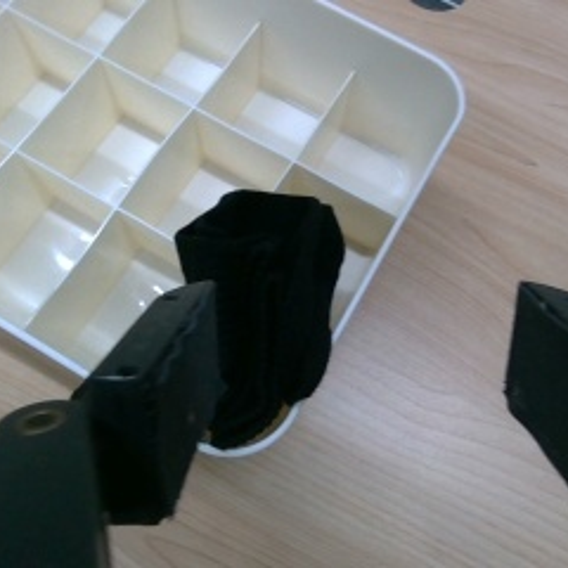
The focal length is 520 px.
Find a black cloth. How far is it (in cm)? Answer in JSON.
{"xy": [278, 325], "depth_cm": 18.6}
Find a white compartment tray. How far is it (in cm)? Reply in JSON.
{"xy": [43, 126], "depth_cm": 24.7}
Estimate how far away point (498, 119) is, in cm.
32.3
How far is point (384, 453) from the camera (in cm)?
25.7
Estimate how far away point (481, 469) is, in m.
0.258
